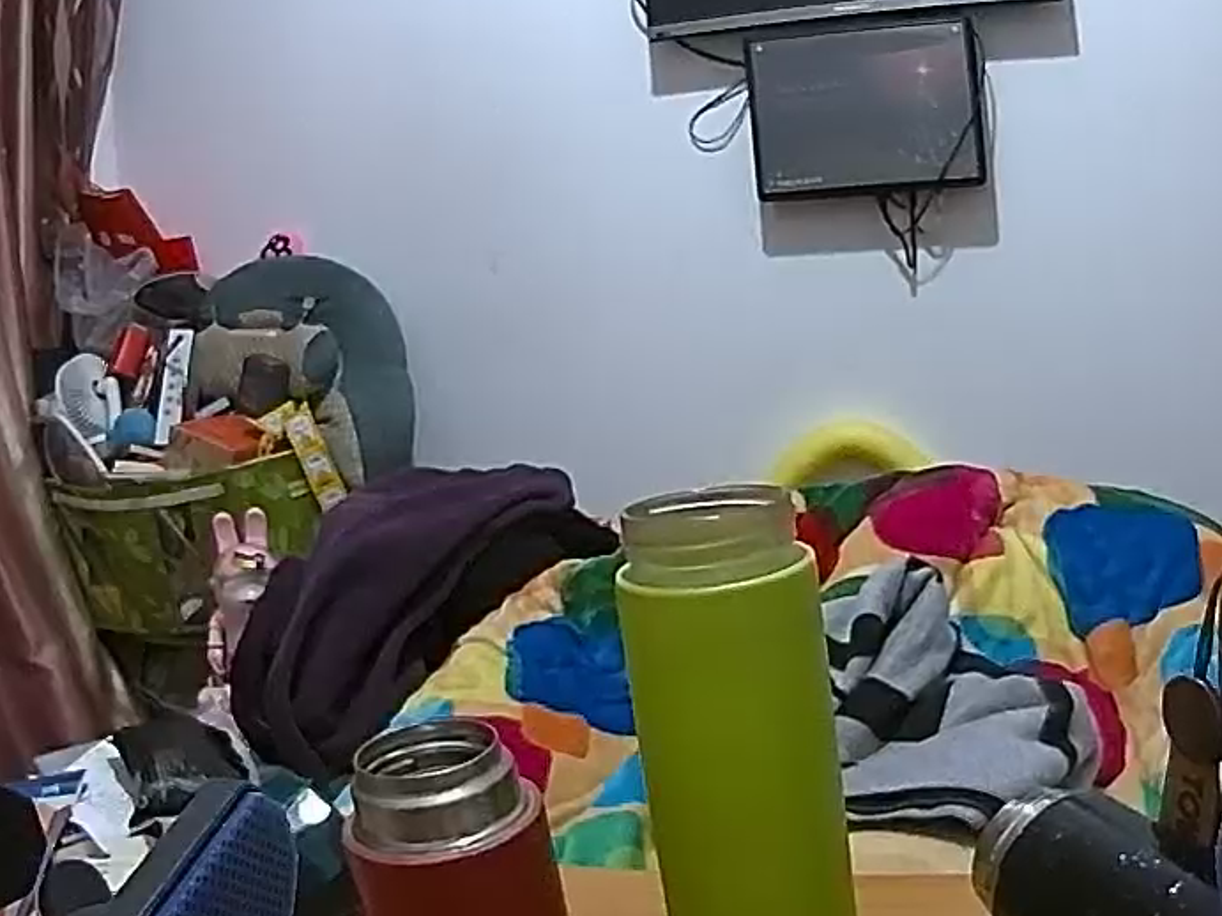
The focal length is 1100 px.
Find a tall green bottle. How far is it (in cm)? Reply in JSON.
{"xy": [720, 618], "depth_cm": 31.4}
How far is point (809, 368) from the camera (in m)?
2.026
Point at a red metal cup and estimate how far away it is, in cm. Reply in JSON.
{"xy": [455, 872], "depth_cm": 27.8}
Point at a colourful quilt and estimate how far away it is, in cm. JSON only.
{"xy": [1084, 584], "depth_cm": 100.6}
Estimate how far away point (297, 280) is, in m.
2.086
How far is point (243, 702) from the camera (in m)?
1.056
